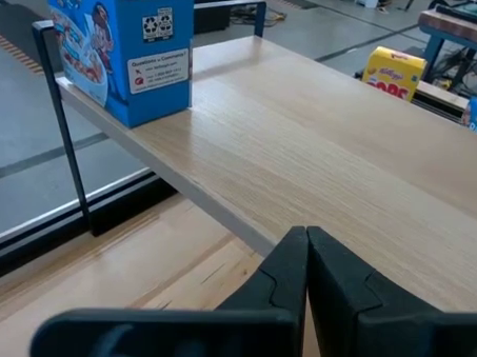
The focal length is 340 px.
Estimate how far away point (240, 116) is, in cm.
21.5
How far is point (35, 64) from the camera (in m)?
2.290
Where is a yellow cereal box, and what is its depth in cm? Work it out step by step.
Location: (394, 70)
Endpoints: (368, 61), (418, 81)
Apparent span = √((418 - 368)² + (81 - 61)²) = 54 px
True span ≈ 7.0 cm
Distance = focal length · true span / apparent span = 340 · 7.0 / 54 = 44.1 cm
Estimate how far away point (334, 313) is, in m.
0.072
